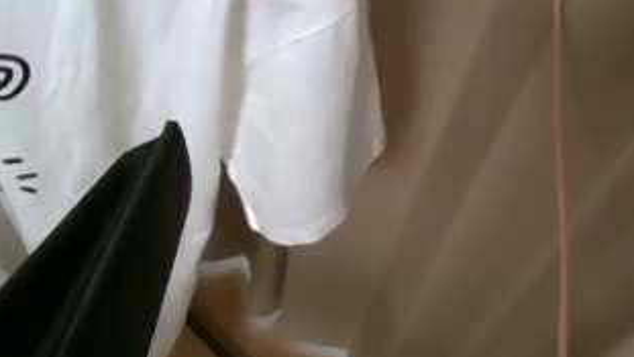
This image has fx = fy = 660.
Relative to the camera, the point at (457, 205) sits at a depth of 705 millimeters.
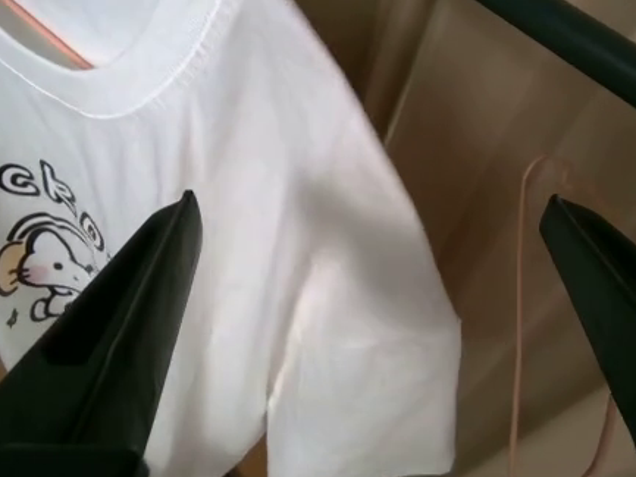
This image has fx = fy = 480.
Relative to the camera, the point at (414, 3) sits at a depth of 494 millimeters.
